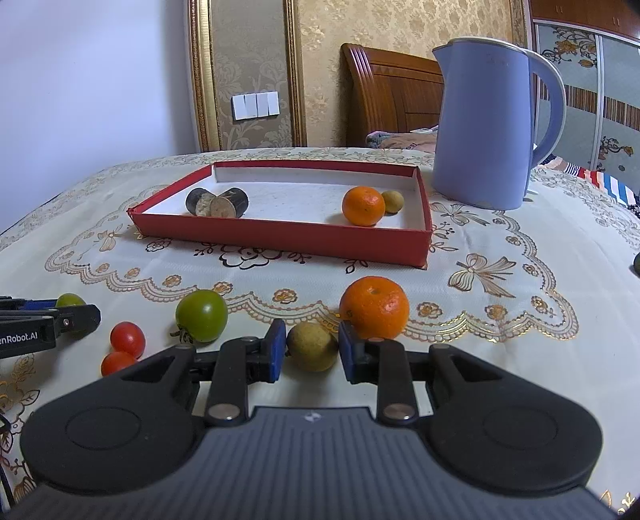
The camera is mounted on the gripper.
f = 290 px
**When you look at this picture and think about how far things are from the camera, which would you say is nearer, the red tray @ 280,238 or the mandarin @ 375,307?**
mandarin

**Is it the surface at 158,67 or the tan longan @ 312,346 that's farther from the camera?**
surface at 158,67

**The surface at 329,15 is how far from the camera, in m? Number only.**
0.982

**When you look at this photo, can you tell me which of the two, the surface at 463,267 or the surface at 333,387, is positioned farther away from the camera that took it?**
surface at 463,267

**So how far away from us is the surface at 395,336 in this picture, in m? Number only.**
0.169

